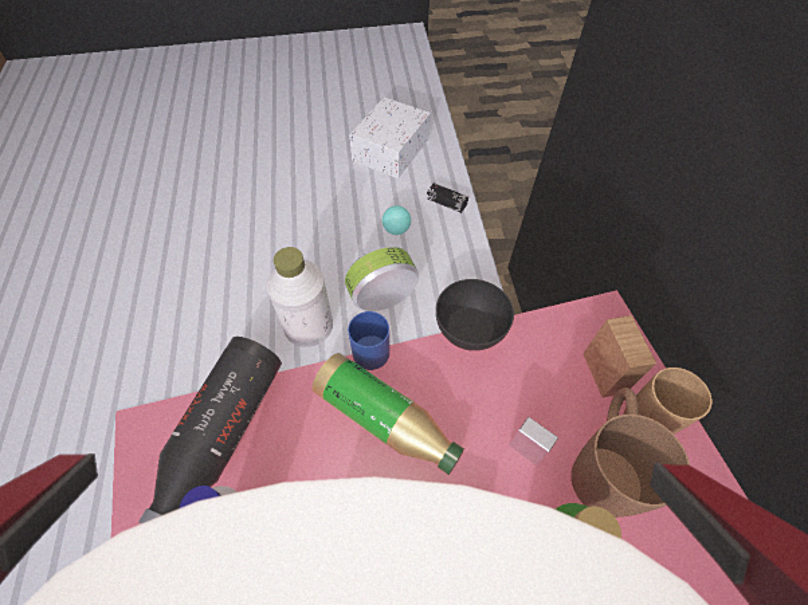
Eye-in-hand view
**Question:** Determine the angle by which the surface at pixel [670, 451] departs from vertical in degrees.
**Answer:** 1°.

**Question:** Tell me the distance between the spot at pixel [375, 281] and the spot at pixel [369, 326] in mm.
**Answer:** 56 mm.

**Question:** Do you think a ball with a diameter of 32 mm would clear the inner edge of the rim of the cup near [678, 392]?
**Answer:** Yes.

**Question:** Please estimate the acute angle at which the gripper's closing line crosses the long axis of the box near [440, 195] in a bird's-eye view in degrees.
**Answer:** 31°.

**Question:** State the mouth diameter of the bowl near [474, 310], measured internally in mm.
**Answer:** 85 mm.

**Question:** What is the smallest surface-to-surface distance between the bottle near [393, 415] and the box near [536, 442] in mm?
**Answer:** 51 mm.

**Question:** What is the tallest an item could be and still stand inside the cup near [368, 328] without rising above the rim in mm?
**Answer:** 55 mm.

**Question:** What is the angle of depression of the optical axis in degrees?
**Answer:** 57°.

